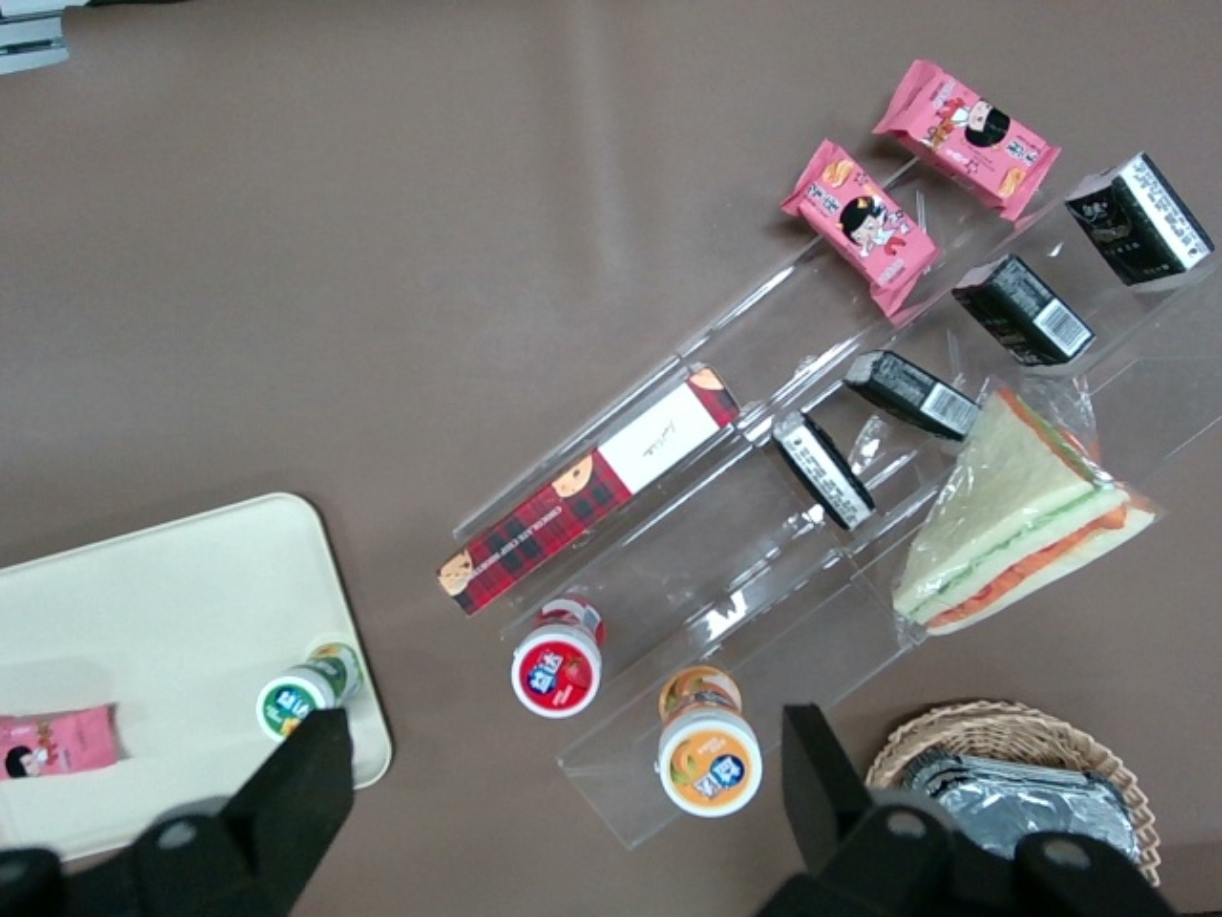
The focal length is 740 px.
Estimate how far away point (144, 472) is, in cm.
62.8
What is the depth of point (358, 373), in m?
0.612
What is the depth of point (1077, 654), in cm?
60.4
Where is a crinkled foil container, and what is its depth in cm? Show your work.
Location: (999, 801)
Opposite edges: (929, 796), (1131, 828)
Apparent span = sqrt((1131 - 929)**2 + (828 - 796)**2) = 205 px
Real span ~ 14.7 cm
Depth = focal length * real span / apparent span = 740 * 14.7 / 205 = 53.1 cm
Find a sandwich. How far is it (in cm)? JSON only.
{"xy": [1028, 511], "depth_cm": 36.4}
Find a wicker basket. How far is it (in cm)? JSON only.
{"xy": [995, 730], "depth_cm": 57.9}
